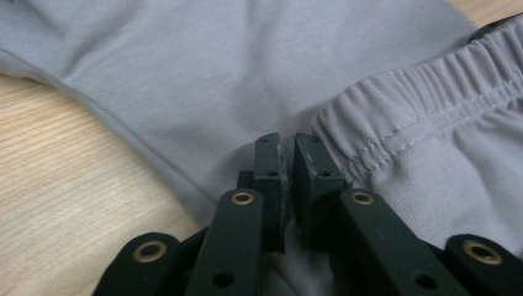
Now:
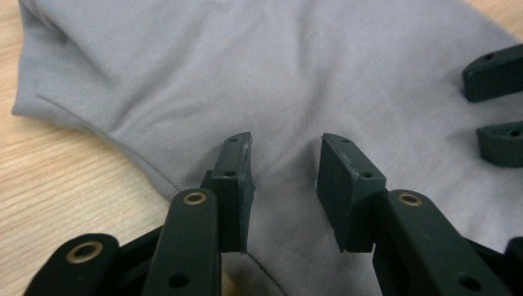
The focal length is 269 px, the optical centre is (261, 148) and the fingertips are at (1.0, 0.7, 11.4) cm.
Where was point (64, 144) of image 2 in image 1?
[29, 103]
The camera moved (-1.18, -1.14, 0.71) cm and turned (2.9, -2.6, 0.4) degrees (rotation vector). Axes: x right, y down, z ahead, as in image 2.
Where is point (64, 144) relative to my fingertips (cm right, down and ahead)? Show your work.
Match in image 1: (29, 103)
Lens distortion: small
Corrected for the turn = (29, 103) rotated by (-2.9, 2.6, -0.4) degrees = (51, 120)
Shift in y = 120 − 144 = -24 px
Pixels from centre = 120 − 148 = -28 px
Depth = (focal length × move down − pixels from centre × move ahead) ÷ shift = (269 × (-1.14) − (-28) × 0.71) ÷ (-24) = (-306.66 − (-19.88)) ÷ (-24) = -286.78 ÷ (-24) = 11.9 cm
Right of the camera = (x − centre x) × depth ÷ focal length = (64 − 261) × 11.9 ÷ 269 = -8.7 cm
Down from the camera = (y − centre y) × depth ÷ focal length = (144 − 148) × 11.9 ÷ 269 = -0.2 cm
Offset = (right, down, depth) − fingertips = (-8.7, -0.2, 11.9) − (1.0, 0.7, 11.4) = (-9.7, -0.9, 0.5) cm
Is that point where the fingertips would close? no
